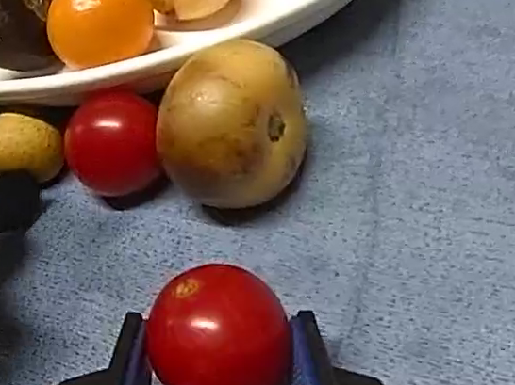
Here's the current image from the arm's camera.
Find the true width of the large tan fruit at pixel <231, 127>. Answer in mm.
Around 40 mm

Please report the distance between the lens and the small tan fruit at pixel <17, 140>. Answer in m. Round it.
Around 0.17 m

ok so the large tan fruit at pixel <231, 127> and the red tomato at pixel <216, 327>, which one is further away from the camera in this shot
The large tan fruit

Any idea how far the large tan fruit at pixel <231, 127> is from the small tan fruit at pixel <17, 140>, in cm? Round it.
Around 8 cm

